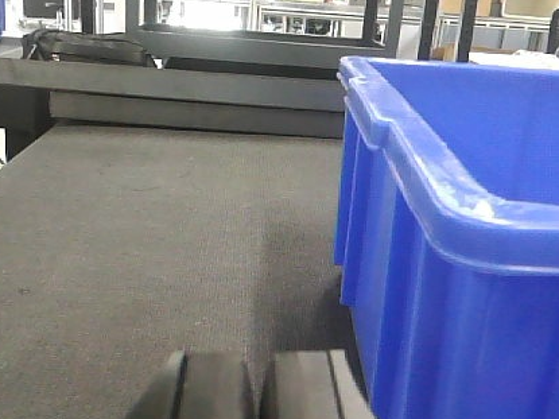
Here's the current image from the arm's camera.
From where this photo was taken, how far away is the belt at pixel (101, 259) (millimetres)? Number only. -> 549
Which has the larger depth value, the spot at (116, 62) or the bin at pixel (531, 274)? -> spot at (116, 62)
How far does the spot at (26, 173) lie from the point of view of this shot (millimetres)? Number only. -> 756
Compared with the spot at (259, 43), is the spot at (287, 368) closer to the camera? (yes/no) -> yes
I want to know how far the spot at (346, 248) is from the camera. Use millimetres. Number only. -> 431
What distance separates the spot at (61, 73) from the camera (millimetres)? Number only. -> 919
Find the distance between the spot at (47, 77) and the camera. Use millimetres. Number only. -> 916
